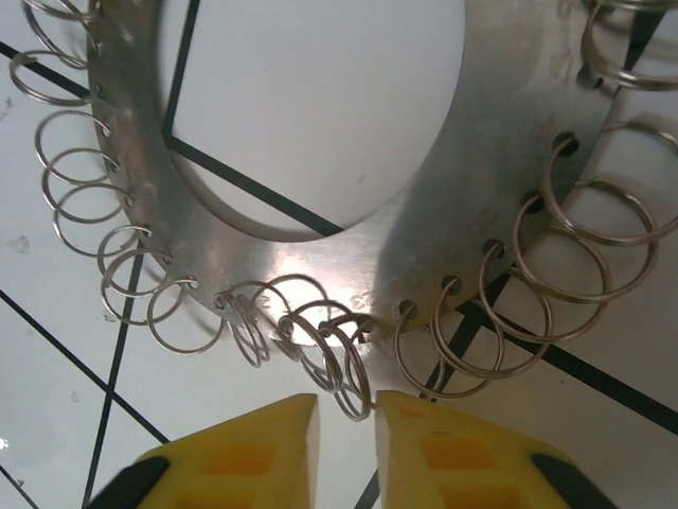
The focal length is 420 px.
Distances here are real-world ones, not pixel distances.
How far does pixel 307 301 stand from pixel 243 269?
2.2cm

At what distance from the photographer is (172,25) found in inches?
4.51

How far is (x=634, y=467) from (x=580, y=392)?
0.057ft

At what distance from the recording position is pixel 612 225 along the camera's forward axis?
7.7 cm

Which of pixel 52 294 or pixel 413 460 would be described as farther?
pixel 52 294

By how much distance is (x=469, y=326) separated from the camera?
0.093 metres

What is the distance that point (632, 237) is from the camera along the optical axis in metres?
0.075

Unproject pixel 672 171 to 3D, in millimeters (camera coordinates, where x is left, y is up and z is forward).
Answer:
(-58, 15, 72)

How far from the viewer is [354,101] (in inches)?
3.75

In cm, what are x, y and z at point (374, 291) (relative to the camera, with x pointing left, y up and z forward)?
(-0.9, -0.8, 10.1)

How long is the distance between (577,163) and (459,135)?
2.3 cm

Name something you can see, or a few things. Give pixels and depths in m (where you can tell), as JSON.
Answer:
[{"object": "keyring", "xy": [547, 177]}, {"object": "white tiled table", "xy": [318, 95], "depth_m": 0.099}]

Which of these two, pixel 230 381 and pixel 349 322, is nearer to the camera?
pixel 349 322

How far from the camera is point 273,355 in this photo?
4.70 inches

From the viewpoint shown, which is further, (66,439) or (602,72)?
(66,439)

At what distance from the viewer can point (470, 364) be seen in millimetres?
94

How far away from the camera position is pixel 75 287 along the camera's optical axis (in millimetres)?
156

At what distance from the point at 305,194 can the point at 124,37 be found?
76 mm
